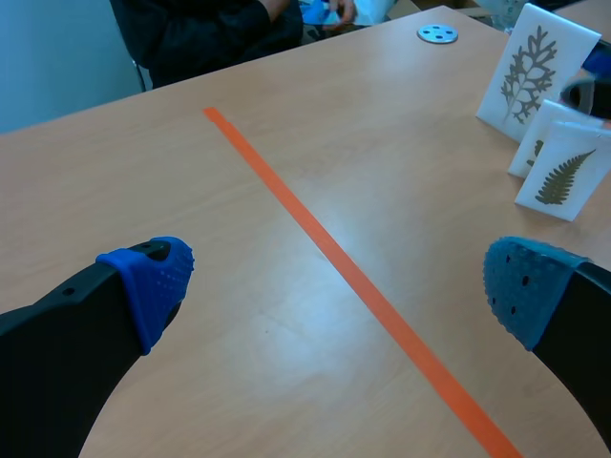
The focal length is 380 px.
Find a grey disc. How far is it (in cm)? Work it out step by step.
Location: (438, 35)
Endpoints: (417, 34), (457, 34)
Apparent size = 457 - 417 = 40 px
True size: about 7.1 cm
Depth = focal length * true size / apparent size = 380 * 7.1 / 40 = 67.5 cm
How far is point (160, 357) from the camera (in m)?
0.319
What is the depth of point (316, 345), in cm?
32.4
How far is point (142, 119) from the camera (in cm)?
51.4
